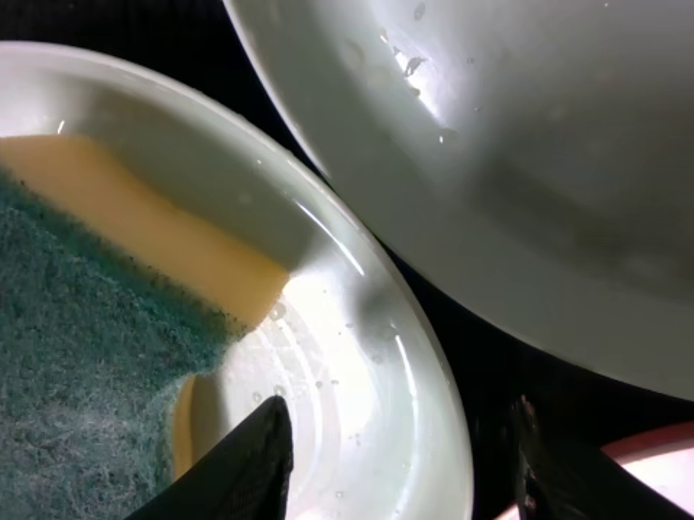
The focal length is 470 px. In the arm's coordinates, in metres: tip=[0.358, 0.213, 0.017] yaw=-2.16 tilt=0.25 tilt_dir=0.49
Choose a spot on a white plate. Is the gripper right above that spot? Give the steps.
White plate: at (340, 353)
Spot straight below the gripper: (400, 388)
Gap right in the image ≈ -0.015 m
Gap up in the image ≈ 0.006 m
Image right, in the arm's axes = (cos(yaw), sin(yaw)) = (cos(-2.16), sin(-2.16)) = (-0.556, -0.831)
Image up, in the arm's axes = (-sin(yaw), cos(yaw)) = (0.831, -0.556)
Move = gap right * image right + gap up * image up = -0.015 * (-0.556, -0.831) + 0.006 * (0.831, -0.556) = (0.013, 0.009) m
New position = tip + move = (0.358, 0.213) + (0.013, 0.009) = (0.371, 0.222) m
Distance to move = sqrt(0.013^2 + 0.009^2) = 0.016 m
Lined up (within 0.02 m)? 0.016 < 0.02, so yes
